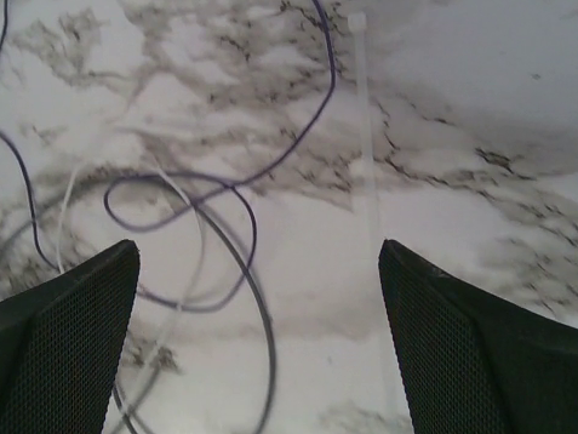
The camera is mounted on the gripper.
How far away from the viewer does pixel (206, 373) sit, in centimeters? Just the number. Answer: 24
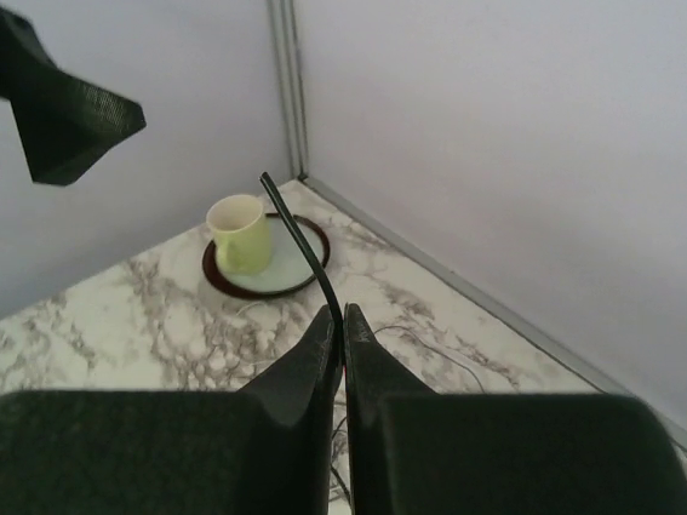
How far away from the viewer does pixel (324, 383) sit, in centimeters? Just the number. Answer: 9
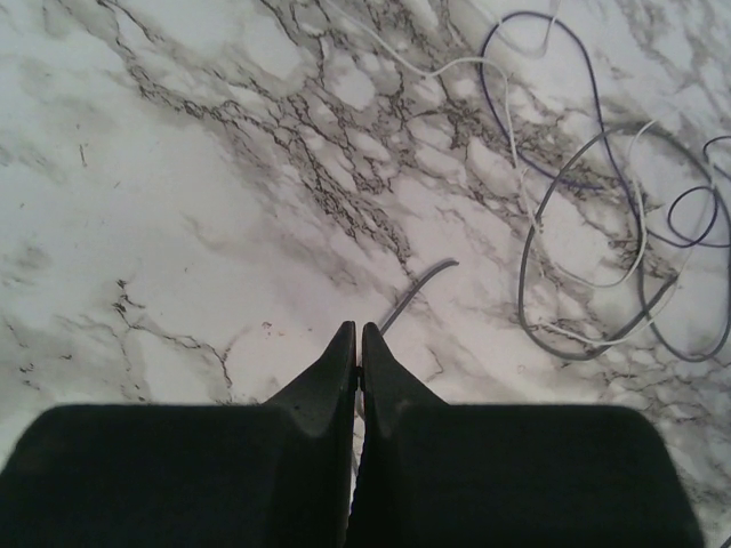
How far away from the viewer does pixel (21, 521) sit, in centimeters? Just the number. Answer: 3
